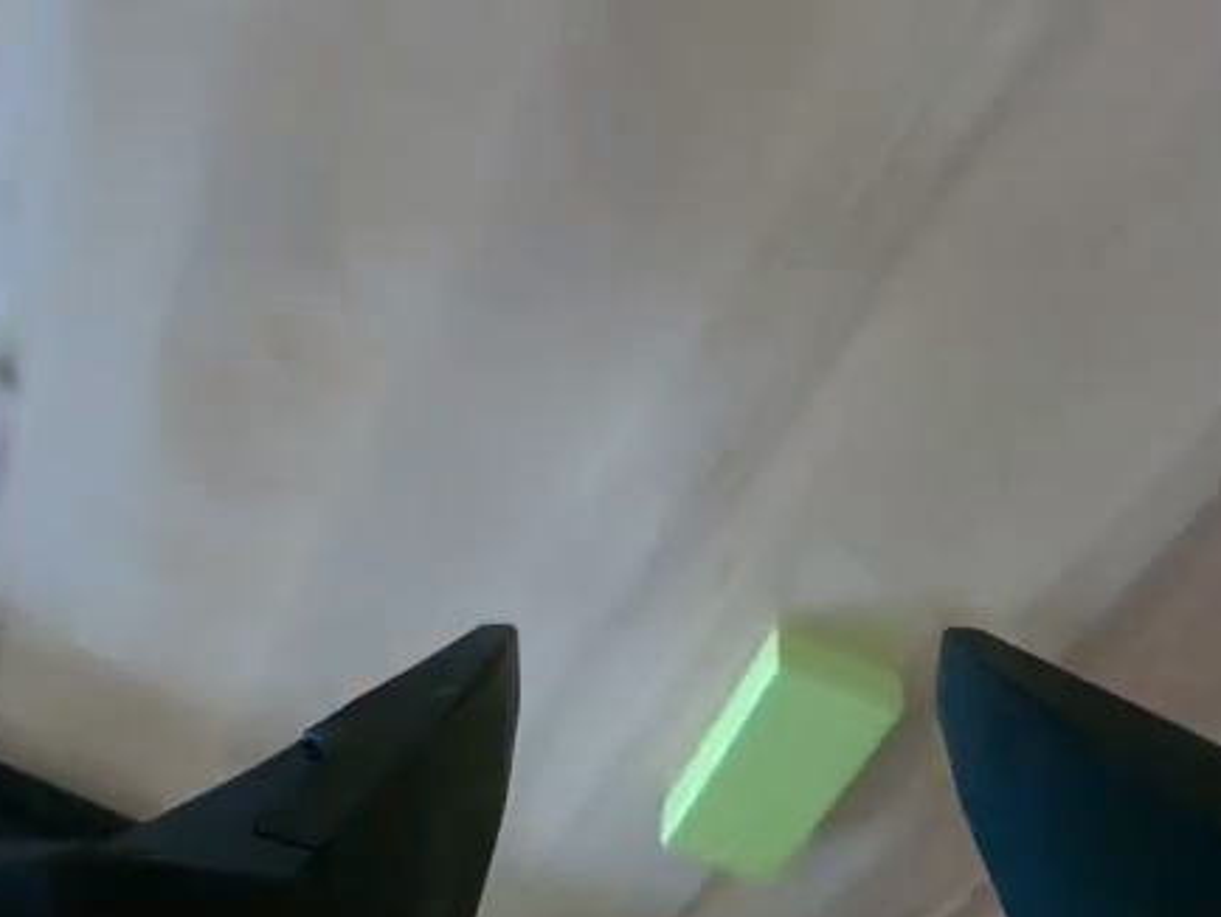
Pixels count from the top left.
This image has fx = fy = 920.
Measure the width of the yellow-green block from the image. -> around 3.3 centimetres
What is the depth value of the yellow-green block? -> around 19.7 centimetres
